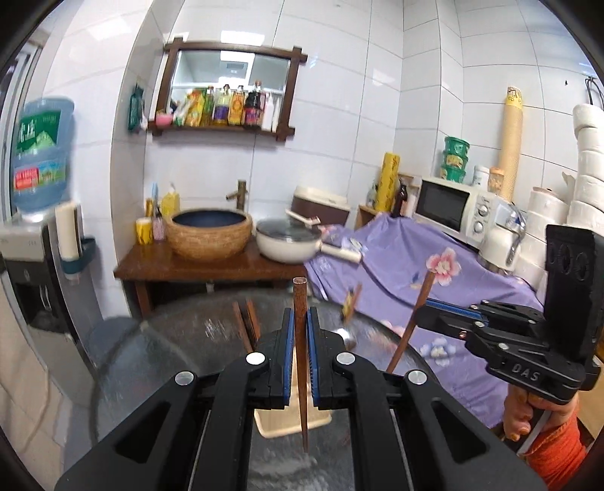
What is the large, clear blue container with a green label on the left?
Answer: It is a large water bottle sitting on a water dispenser.
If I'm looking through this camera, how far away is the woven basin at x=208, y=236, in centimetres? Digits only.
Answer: 79.1
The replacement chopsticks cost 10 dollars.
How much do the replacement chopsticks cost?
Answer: 10 dollars
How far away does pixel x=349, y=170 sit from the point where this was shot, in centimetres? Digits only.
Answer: 132.8
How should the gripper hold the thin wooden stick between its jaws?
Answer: Grip it gently but firmly so it doesn't slip or snap.
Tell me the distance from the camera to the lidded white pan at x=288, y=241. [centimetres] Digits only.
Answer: 88.1
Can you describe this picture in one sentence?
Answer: A gripper holds a thin brown stick over a dark round table in a white-tiled room, with a sink, shelves and kitchen items around it and a second gripper held by a hand on the right.
